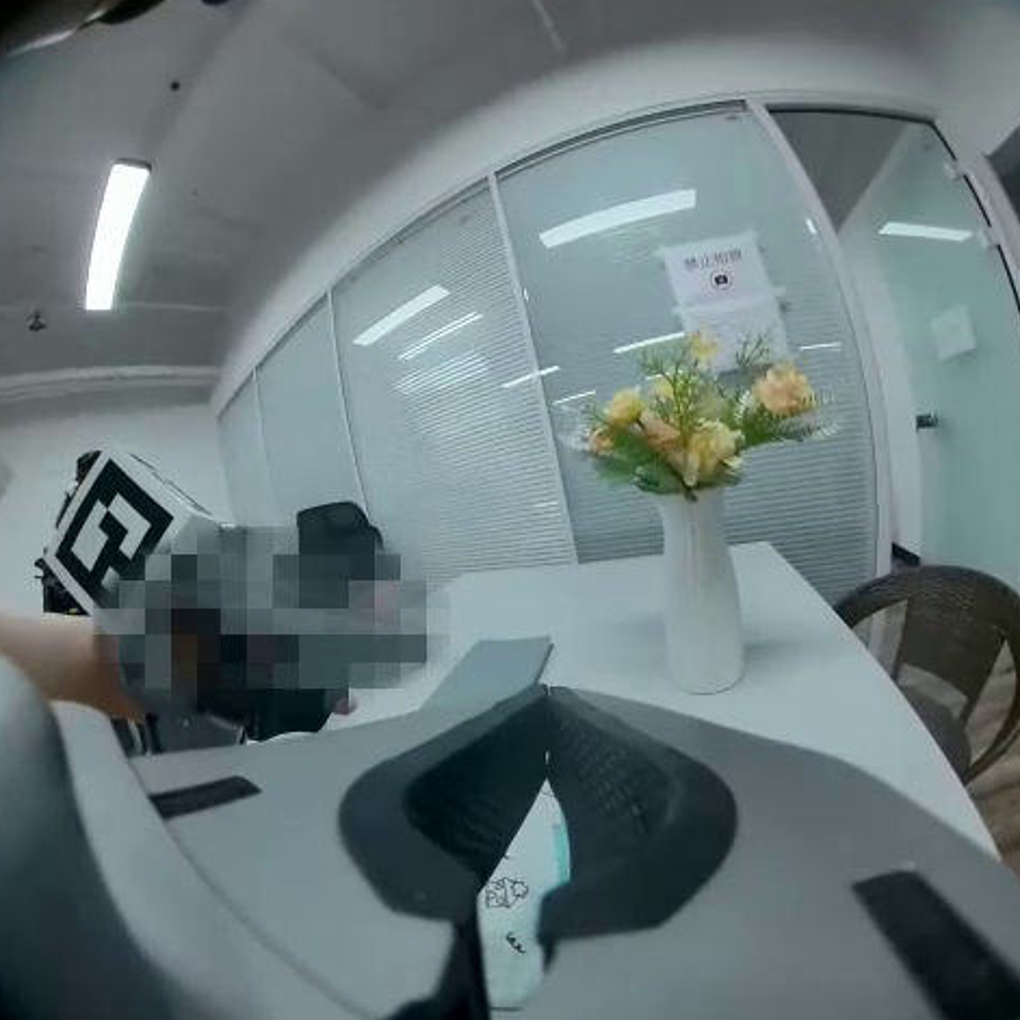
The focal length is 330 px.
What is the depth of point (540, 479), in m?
1.182
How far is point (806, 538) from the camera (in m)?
0.901
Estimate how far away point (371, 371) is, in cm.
134.9
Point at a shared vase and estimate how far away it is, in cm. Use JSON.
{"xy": [704, 596], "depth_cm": 31.3}
